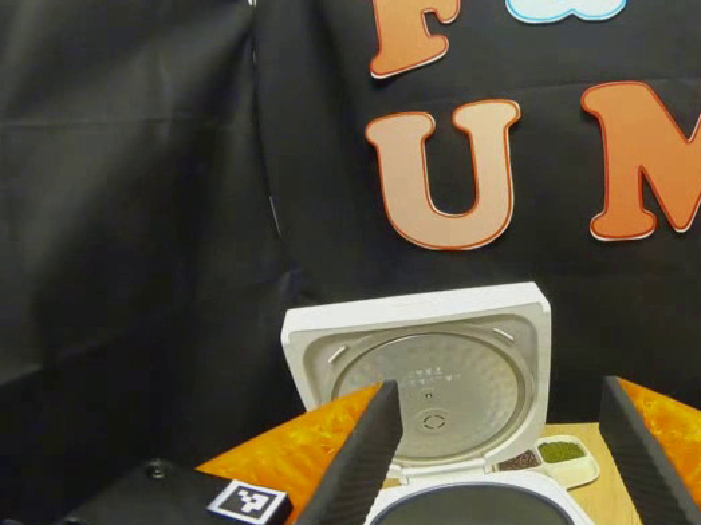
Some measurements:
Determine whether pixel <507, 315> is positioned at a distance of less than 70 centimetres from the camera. Yes.
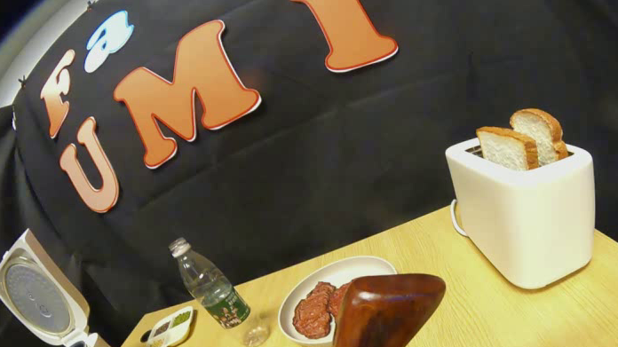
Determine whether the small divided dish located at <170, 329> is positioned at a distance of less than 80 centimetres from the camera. Yes.
